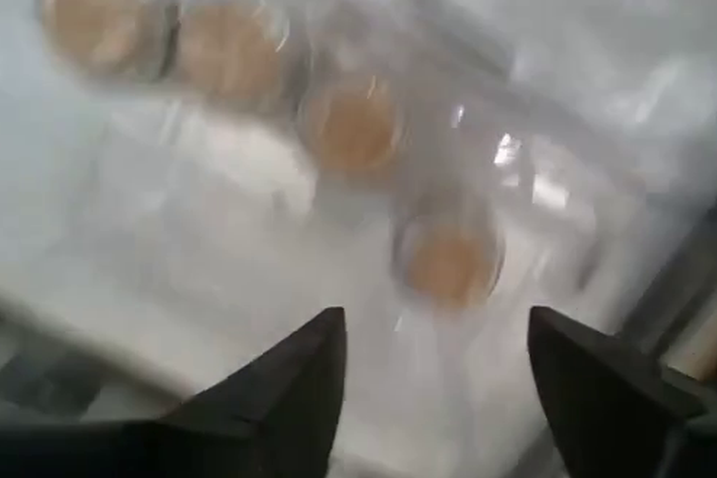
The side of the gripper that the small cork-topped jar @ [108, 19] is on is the left.
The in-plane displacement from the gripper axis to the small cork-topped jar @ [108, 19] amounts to 0.09 metres left and 0.07 metres up.
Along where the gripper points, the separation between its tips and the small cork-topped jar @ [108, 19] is 0.06 metres.
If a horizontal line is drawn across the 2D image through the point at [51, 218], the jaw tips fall below it.
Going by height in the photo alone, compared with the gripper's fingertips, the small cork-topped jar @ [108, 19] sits higher.
